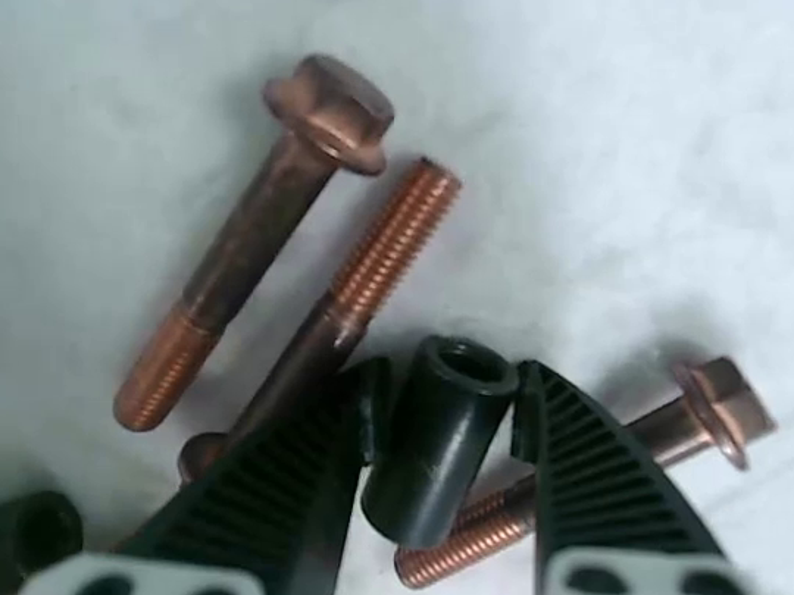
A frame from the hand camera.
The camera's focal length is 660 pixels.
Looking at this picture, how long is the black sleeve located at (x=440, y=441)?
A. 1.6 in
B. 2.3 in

A.

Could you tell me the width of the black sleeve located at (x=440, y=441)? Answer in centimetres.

1.8 cm.

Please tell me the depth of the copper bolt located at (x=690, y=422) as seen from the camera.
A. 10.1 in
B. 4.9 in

B.

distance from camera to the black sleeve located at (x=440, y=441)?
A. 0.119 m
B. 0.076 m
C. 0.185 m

A.

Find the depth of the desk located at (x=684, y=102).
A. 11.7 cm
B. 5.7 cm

A.

